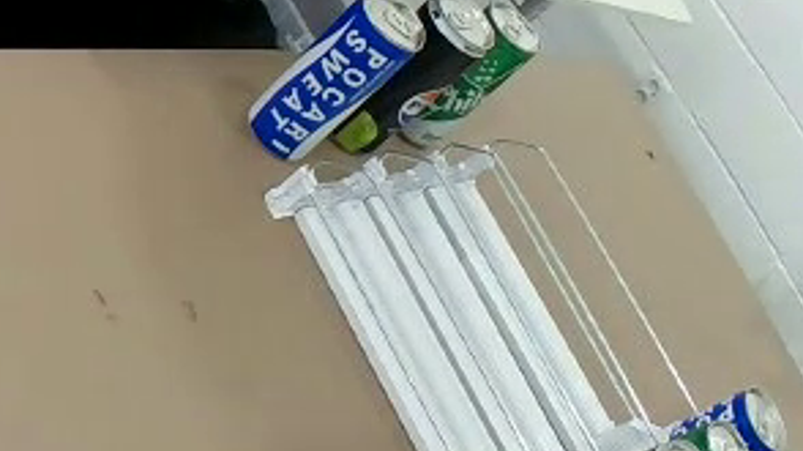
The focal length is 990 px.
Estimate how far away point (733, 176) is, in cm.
205.4
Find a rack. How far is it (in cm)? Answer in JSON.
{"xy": [462, 258], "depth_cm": 75.5}
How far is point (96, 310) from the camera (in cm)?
51.4
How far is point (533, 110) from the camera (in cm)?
98.0
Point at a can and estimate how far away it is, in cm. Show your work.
Pixel: (372, 45)
Edges: (262, 140), (411, 8)
Apparent span = sqrt((411 - 262)**2 + (140 - 8)**2) = 199 px
Real span ~ 13.5 cm
Distance = focal length * real span / apparent span = 990 * 13.5 / 199 = 67.2 cm
